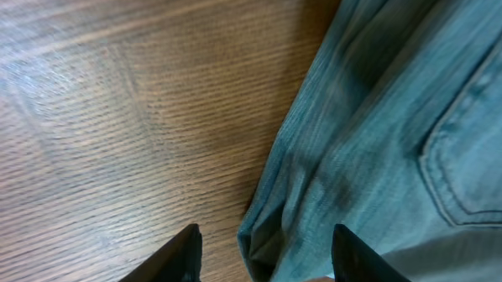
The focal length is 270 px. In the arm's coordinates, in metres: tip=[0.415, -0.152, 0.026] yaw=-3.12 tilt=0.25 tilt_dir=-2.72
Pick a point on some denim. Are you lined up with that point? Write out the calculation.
Denim: at (401, 161)
Spot straight below the gripper: (249, 186)
Error right in the picture ≈ 0.073 m
Error up in the picture ≈ 0.009 m
Picture right, in the arm's axes = (cos(yaw), sin(yaw)) = (cos(-3.12), sin(-3.12)) = (-1.000, -0.022)
Picture up, in the arm's axes = (-sin(yaw), cos(yaw)) = (0.022, -1.000)
Move = error right × picture right + error up × picture up = 0.073 × (-1.000, -0.022) + 0.009 × (0.022, -1.000) = (-0.073, -0.011) m
Goal = tip + move = (0.415, -0.152) + (-0.073, -0.011) = (0.342, -0.163) m
Distance to move = √((-0.073)² + (-0.011)²) = 0.074 m
Lined up (within 0.02 m)? 0.074 ≥ 0.02, so no
